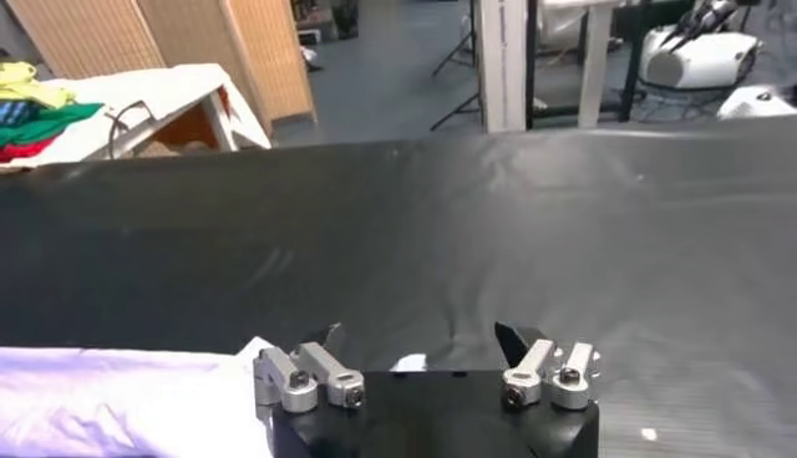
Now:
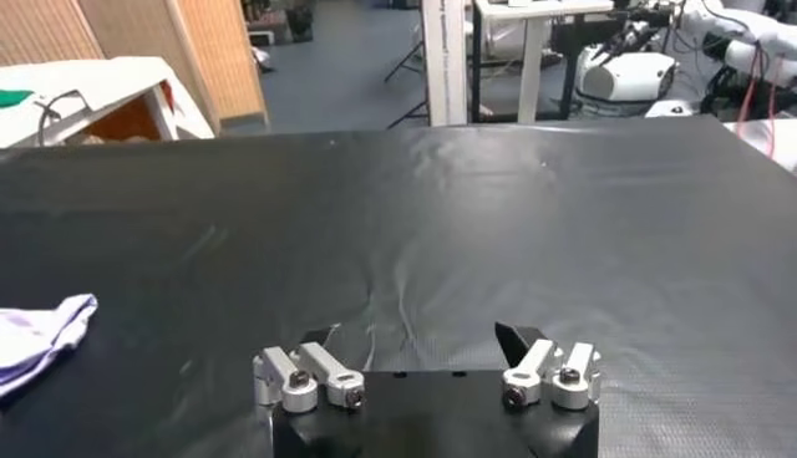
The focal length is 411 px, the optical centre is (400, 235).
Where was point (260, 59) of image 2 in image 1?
[308, 57]
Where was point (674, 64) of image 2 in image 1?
[756, 44]
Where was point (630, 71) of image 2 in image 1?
[704, 55]
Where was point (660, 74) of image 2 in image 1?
[739, 56]
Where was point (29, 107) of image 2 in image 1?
[100, 119]
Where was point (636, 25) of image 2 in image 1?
[715, 4]
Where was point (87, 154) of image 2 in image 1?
[155, 167]
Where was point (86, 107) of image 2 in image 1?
[151, 117]
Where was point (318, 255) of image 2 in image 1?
[389, 284]
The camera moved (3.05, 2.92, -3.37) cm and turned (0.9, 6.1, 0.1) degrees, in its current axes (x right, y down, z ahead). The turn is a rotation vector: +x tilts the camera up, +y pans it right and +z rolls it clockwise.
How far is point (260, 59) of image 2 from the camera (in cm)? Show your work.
In image 1: (308, 57)
Lens distortion: small
Without the rotation = (308, 57) rotated by (-0.9, -6.1, -0.1) degrees = (261, 60)
Disparity in x = 261 - 260 = 1 px, too small to triangulate
Depth by eye ≈ 387.4 cm
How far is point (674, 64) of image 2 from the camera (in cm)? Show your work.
In image 1: (756, 44)
Lens distortion: small
Without the rotation = (756, 44) rotated by (-0.9, -6.1, -0.1) degrees = (683, 66)
Disparity in x = 683 - 674 = 9 px, too small to triangulate
Depth by eye ≈ 237.9 cm
